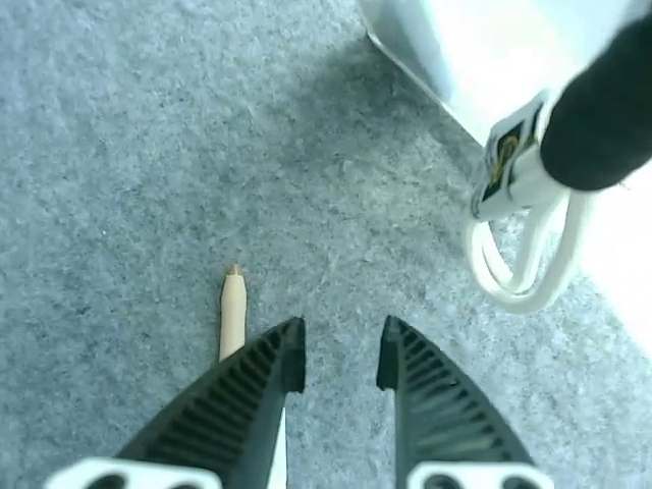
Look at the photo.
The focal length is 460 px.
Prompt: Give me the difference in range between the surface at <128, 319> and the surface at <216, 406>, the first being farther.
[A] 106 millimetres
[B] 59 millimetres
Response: [A] 106 millimetres

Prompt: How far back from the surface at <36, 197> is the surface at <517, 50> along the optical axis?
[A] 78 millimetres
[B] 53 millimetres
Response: [B] 53 millimetres

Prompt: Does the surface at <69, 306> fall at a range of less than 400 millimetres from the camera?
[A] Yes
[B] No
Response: [A] Yes

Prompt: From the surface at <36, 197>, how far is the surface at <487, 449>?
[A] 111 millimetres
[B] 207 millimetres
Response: [B] 207 millimetres

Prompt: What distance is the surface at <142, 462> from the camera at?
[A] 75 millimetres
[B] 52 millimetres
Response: [A] 75 millimetres

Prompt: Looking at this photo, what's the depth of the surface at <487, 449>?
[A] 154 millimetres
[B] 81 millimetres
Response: [B] 81 millimetres

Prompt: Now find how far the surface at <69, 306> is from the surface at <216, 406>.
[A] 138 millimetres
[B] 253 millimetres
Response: [A] 138 millimetres

